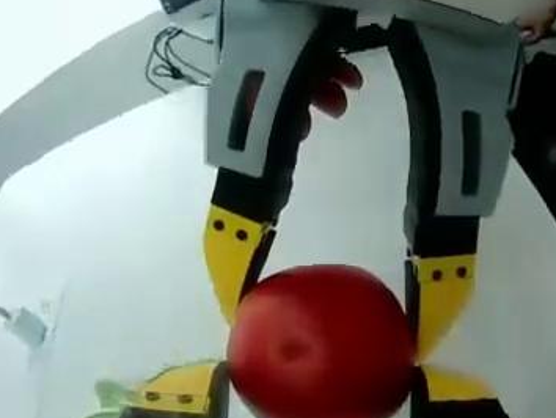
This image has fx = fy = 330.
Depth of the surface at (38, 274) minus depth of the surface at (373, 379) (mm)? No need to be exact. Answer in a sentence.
The additional distance from the camera to the surface at (38, 274), beyond the surface at (373, 379), is 324 millimetres.
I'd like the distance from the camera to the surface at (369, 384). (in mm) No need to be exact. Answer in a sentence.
The distance from the camera to the surface at (369, 384) is 92 millimetres.
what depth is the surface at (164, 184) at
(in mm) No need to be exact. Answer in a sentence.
The surface at (164, 184) lies at roughly 441 millimetres from the camera.
